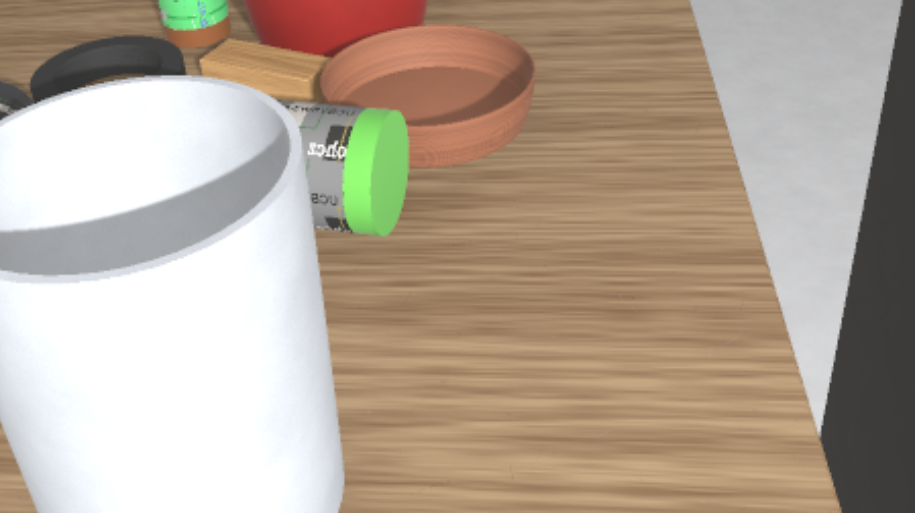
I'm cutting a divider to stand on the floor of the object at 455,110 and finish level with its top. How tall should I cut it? 1.2 inches
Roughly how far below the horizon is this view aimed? 38°
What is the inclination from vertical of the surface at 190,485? 1°
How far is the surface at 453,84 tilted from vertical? 90°
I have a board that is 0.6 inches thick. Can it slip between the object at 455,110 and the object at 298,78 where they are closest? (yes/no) no
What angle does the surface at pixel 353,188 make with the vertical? 18°
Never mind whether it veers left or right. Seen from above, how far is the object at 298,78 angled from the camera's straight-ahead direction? 62°
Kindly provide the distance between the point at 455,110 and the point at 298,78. 4.2 inches
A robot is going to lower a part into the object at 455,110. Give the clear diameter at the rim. 5.3 inches
